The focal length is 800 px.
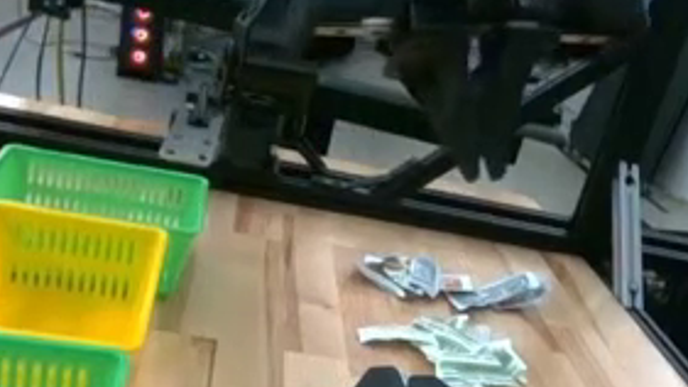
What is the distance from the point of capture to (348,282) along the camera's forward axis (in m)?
0.701

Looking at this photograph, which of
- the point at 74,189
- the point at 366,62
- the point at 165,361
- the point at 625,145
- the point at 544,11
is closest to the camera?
the point at 544,11

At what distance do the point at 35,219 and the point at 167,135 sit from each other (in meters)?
0.297

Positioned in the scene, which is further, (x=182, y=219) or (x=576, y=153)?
(x=576, y=153)

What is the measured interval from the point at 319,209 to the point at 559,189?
12.34 inches

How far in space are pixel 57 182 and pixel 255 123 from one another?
0.649ft

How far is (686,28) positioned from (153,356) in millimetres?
608

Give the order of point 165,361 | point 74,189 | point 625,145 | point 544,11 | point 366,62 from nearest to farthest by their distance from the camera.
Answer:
point 544,11
point 165,361
point 74,189
point 625,145
point 366,62

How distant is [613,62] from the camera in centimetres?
82.4

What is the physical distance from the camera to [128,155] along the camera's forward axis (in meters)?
0.832

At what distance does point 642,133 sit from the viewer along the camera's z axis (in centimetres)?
83.2

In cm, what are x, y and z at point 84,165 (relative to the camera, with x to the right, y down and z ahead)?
(-21.6, -2.2, 66.4)

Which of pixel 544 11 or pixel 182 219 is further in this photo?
pixel 182 219

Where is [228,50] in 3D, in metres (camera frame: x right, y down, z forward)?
(-0.114, -0.139, 0.798)

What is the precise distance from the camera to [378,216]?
0.856m

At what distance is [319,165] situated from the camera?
2.862ft

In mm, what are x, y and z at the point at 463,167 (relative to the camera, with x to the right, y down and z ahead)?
(68, -14, 456)

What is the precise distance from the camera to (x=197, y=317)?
23.23 inches

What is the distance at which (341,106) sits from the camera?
3.842 feet

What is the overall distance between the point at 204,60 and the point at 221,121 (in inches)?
2.56

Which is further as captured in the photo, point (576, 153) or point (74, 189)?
point (576, 153)

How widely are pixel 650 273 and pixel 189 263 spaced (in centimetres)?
51.3

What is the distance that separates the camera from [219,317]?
23.50 inches
